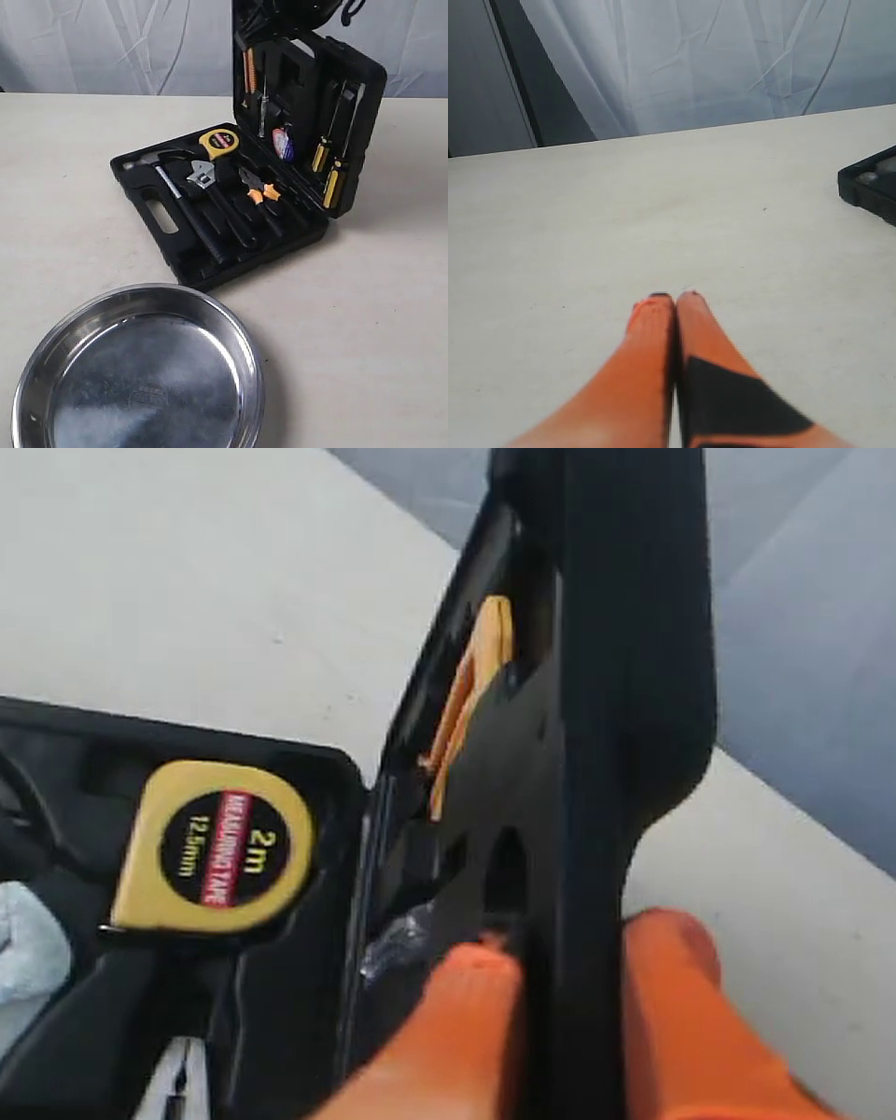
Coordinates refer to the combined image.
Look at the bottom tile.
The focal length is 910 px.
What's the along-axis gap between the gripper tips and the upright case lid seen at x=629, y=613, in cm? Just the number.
1.4

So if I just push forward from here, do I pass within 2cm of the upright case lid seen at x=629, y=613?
No.

